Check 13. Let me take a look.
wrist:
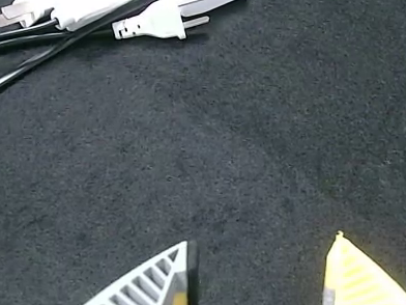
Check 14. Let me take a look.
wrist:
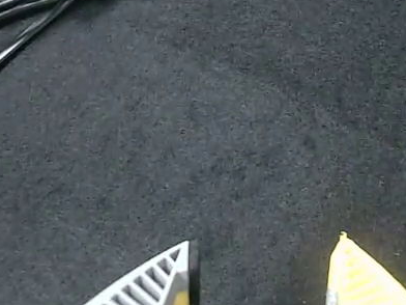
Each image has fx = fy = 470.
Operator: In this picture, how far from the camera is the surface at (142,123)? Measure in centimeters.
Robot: About 20.9 cm.
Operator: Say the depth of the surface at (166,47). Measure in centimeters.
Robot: About 23.0 cm.
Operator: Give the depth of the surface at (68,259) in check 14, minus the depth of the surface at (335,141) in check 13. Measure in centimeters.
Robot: -5.0 cm.
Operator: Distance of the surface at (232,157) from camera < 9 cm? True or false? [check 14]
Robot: False.
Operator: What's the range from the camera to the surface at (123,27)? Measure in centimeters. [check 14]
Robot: About 23.8 cm.
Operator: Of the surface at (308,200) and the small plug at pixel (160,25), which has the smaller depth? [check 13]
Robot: The surface at (308,200).
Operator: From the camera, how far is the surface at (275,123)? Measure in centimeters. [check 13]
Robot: About 23.5 cm.
